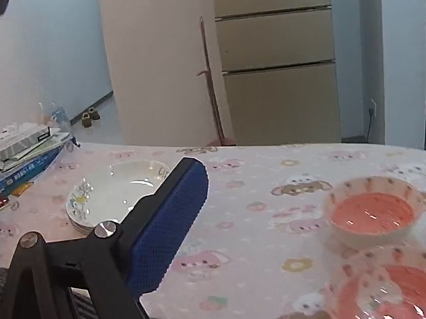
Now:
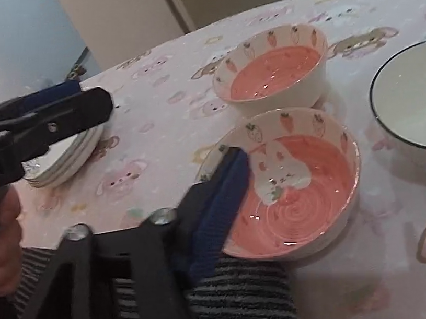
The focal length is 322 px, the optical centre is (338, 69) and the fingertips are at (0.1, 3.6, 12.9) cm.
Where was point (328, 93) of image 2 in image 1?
[406, 235]
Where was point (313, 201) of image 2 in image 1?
[405, 313]
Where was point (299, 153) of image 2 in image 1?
[397, 278]
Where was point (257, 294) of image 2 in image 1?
out of view
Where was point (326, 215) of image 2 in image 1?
out of view
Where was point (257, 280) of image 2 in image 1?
out of view
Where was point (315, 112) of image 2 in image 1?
[425, 251]
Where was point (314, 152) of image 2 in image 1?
[411, 279]
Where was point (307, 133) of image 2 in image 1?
[411, 265]
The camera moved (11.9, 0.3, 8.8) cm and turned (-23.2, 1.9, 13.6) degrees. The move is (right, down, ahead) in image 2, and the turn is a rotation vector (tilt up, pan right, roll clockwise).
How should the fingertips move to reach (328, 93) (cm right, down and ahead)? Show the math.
Match in image 1: (406, 235)
Lens distortion: too large to triangulate
Depth by eye: about 34.5 cm
Right of the camera = (x - centre x) * depth / focal length = (328 - 338) * 34.5 / 322 = -1.1 cm
Down from the camera = (y - centre y) * depth / focal length = (93 - 69) * 34.5 / 322 = 2.6 cm
Offset = (right, down, depth) - fingertips = (-1.1, 2.6, 34.5) - (0.1, 3.6, 12.9) = (-1.2, -1.0, 21.6) cm
Would closing now pinch that exact spot? no
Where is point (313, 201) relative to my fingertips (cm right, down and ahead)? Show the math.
Match in image 1: (405, 313)
Lens distortion: too large to triangulate
Depth by eye: about 23.2 cm
Right of the camera: about -2.0 cm
Down from the camera: about 10.2 cm
Offset = (right, down, depth) - fingertips = (-2.0, 10.2, 23.2) - (0.1, 3.6, 12.9) = (-2.1, 6.6, 10.3) cm
Would closing now pinch that exact spot? no
